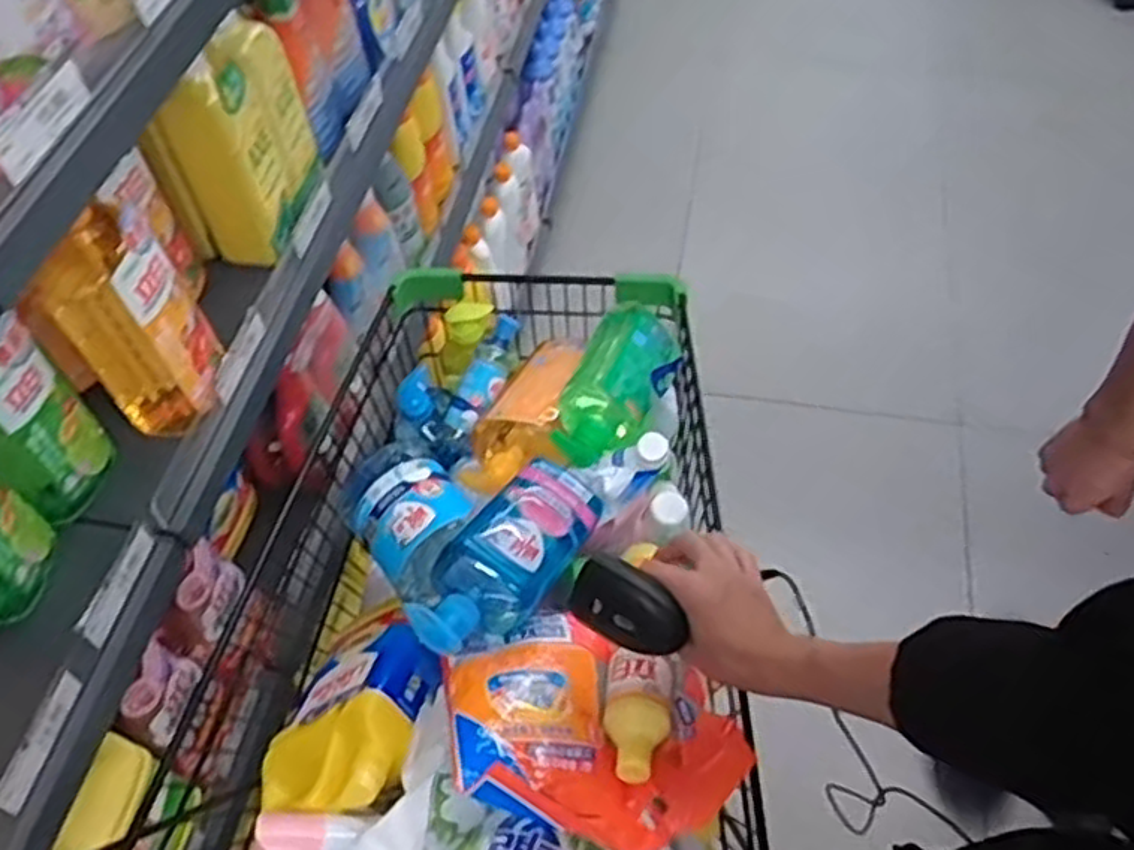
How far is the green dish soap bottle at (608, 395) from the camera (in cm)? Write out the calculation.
Edge pixels: (654, 311), (573, 466)
Real span ≈ 20.0 cm
Span in pixels = √((654 - 573)² + (466 - 311)²) = 175 px
Focal length ≈ 930 px
Distance = focal length · real span / span in pixels = 930 · 20.0 / 175 = 106.3 cm
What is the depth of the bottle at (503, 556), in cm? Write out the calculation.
Edge pixels: (574, 469), (434, 652)
Real span ≈ 21.2 cm
Span in pixels = √((574 - 434)² + (652 - 469)²) = 230 px
Distance = focal length · real span / span in pixels = 930 · 21.2 / 230 = 85.7 cm
